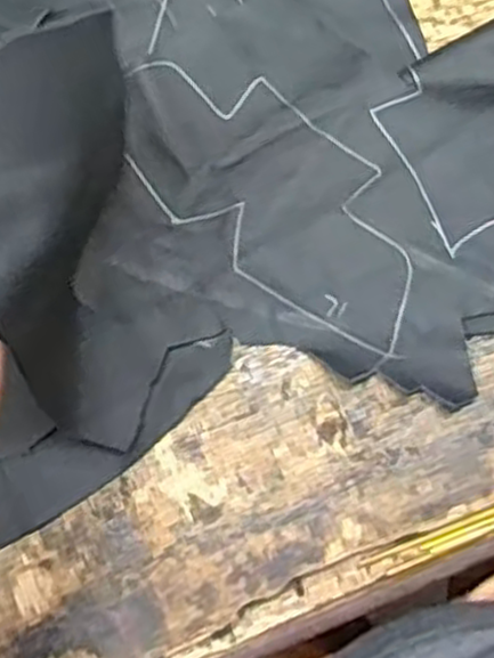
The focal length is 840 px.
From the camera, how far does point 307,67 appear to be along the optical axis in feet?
1.401

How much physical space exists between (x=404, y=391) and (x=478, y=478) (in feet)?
0.167

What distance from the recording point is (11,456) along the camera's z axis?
0.400 metres

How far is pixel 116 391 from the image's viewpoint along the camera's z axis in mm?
402

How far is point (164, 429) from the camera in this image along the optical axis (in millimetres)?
410

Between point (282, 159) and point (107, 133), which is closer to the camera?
point (107, 133)

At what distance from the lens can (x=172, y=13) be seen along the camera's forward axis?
0.418 metres

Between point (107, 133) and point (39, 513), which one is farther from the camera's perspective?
point (39, 513)

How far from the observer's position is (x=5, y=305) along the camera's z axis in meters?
0.281

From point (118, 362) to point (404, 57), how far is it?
8.48 inches

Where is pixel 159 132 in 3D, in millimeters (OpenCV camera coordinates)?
(-45, -100, 420)

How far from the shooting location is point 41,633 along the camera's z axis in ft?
1.313

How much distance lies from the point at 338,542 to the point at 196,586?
0.217 ft

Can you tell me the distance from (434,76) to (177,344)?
0.609ft

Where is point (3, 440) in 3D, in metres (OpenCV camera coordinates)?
(-0.111, 0.049, 0.400)

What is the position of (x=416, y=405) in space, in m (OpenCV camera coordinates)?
(0.081, 0.035, 0.409)

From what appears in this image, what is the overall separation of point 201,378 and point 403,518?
11.3 centimetres

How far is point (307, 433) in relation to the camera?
0.410m

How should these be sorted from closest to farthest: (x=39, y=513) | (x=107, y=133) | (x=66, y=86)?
(x=66, y=86), (x=107, y=133), (x=39, y=513)

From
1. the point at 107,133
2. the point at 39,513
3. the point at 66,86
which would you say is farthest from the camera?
the point at 39,513

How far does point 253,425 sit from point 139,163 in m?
0.141

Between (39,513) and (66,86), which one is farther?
(39,513)

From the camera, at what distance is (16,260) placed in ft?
0.920
